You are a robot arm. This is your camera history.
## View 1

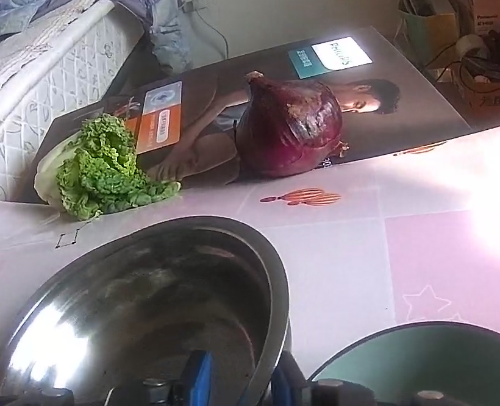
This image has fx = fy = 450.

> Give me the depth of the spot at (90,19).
It's about 1.026m away.
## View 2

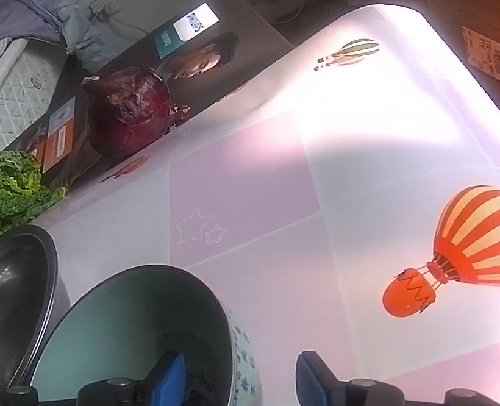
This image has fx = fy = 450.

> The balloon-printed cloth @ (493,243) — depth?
It's about 0.186m away.
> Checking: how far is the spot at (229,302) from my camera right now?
Depth: 0.233m.
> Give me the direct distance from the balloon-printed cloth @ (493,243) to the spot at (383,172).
The distance is about 0.073m.
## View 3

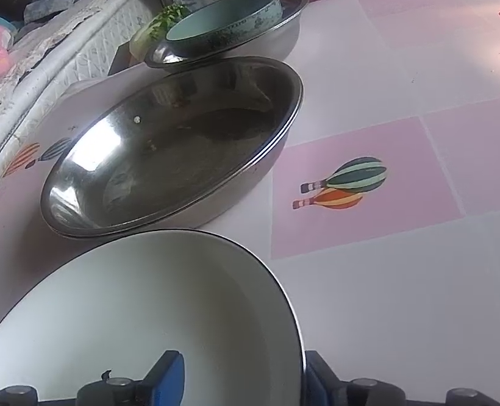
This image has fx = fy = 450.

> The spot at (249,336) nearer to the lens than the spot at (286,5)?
Yes.
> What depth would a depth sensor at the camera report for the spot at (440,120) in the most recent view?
I'd estimate 0.264m.
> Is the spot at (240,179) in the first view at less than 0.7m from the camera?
Yes.
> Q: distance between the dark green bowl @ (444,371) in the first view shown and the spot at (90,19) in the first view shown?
1.120m
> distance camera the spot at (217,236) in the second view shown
I'd estimate 0.268m.
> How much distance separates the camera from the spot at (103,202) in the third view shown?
Roughly 0.325m.
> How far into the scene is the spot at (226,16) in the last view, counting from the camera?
Estimated at 0.447m.
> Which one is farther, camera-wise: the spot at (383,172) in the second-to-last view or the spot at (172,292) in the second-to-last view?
My answer is the spot at (383,172) in the second-to-last view.
